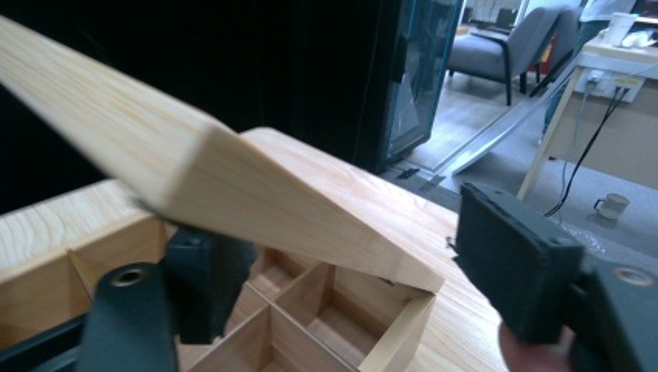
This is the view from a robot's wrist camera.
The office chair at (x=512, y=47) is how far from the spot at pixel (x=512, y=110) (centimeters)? 49.9 cm
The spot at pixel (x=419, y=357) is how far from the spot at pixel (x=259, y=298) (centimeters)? 14.3 cm
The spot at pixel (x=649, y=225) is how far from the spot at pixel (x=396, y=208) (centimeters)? 177.3 cm
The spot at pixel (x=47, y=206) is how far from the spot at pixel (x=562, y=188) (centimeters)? 205.6 cm
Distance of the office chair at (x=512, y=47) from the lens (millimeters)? 2536 mm
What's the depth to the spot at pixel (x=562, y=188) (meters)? 1.745 m
